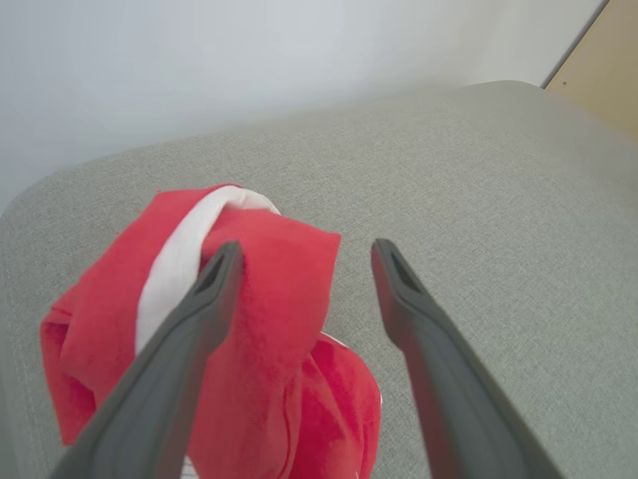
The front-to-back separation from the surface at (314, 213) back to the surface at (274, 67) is 29.7cm.
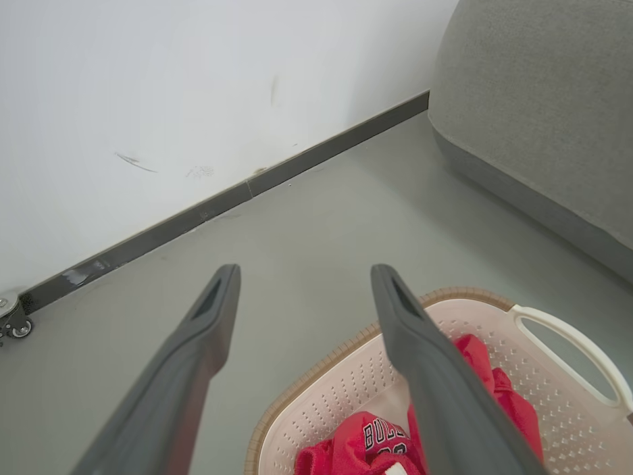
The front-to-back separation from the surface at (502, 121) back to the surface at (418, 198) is 20.3cm.
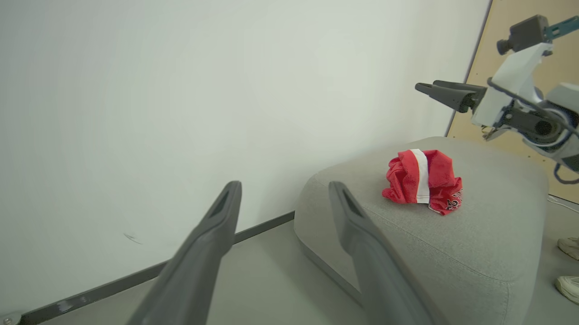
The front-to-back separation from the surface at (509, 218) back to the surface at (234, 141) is 20.8cm.
